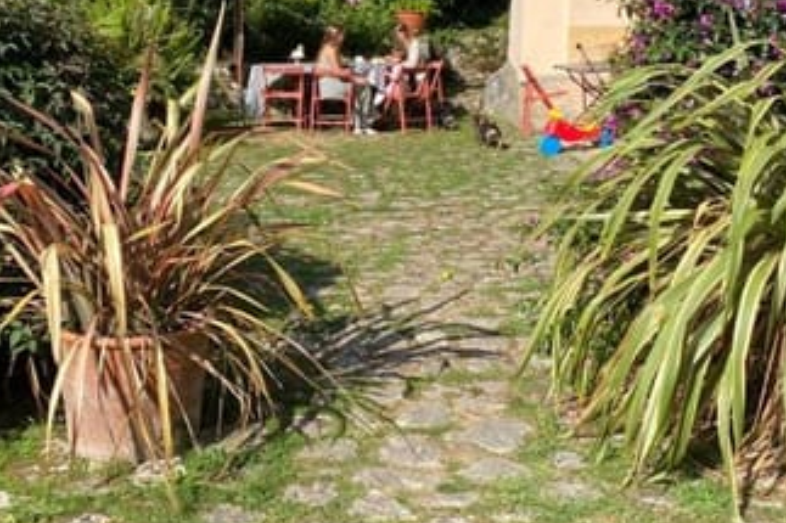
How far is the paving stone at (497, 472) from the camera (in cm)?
318.4
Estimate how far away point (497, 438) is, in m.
3.439
